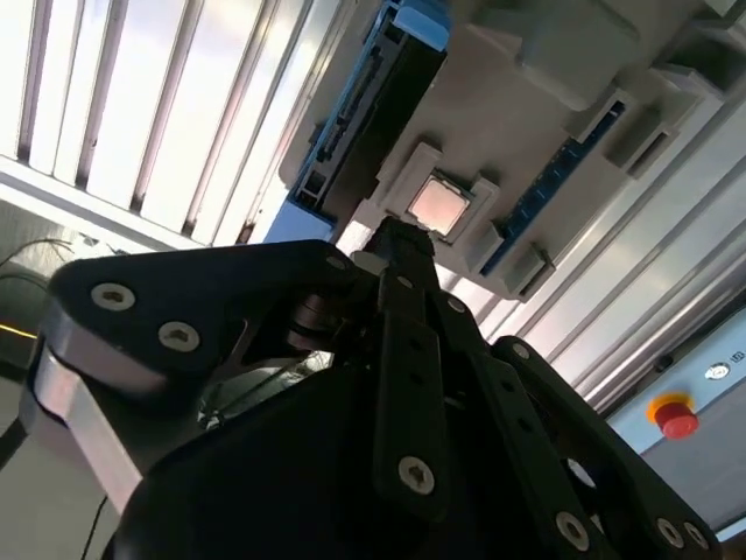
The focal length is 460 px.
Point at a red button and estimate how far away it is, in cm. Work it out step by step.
Location: (677, 420)
Edge pixels: (669, 404), (685, 437)
Apparent span = √((685 − 669)² + (437 − 404)²) = 37 px
Real span ≈ 3.0 cm
Depth = focal length × real span ÷ apparent span = 460 × 3.0 ÷ 37 = 37.3 cm
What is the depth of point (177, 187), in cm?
33.2
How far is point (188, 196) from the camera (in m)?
0.335
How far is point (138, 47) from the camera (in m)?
0.283
